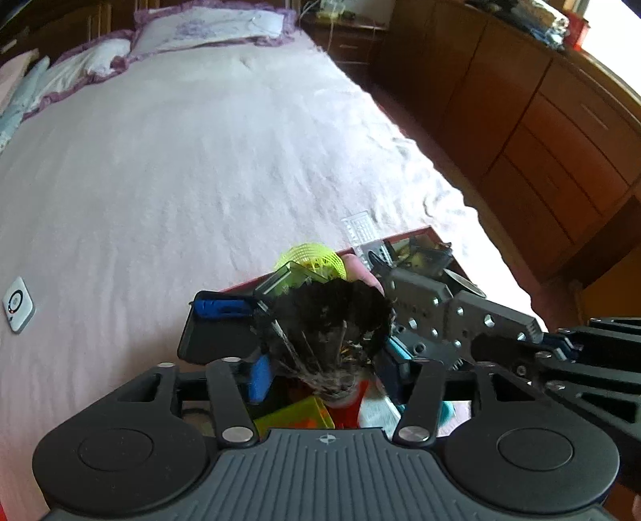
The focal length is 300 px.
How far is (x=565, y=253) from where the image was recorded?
2.900ft

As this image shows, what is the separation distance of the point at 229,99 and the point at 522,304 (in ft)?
2.484

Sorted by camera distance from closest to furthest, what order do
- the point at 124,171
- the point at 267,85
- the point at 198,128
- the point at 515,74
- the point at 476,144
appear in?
the point at 124,171
the point at 198,128
the point at 267,85
the point at 515,74
the point at 476,144

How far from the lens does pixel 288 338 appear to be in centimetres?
13.1

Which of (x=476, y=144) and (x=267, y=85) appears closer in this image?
(x=267, y=85)

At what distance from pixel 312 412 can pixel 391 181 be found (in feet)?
1.411

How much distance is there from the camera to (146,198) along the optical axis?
0.417m

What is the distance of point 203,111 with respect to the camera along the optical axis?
1.880ft

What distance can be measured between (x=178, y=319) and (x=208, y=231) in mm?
138

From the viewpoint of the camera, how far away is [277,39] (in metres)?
0.901

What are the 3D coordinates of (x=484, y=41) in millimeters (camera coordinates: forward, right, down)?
(863, 686, -1015)

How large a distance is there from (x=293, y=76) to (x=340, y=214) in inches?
22.18

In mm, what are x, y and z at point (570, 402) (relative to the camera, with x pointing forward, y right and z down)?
(73, 87, 46)

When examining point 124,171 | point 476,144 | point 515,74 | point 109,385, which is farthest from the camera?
point 476,144

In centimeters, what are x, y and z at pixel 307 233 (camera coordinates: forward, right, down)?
(42.3, -2.8, -5.9)

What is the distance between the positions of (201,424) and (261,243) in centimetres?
24.5

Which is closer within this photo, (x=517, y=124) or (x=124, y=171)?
(x=124, y=171)

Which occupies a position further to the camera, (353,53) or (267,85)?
(353,53)

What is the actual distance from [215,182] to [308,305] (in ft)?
1.302

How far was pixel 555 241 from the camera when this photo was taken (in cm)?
92.0

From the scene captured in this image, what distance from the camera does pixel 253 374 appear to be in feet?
0.336

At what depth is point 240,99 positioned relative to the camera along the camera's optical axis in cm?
61.9

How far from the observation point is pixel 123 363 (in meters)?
0.283
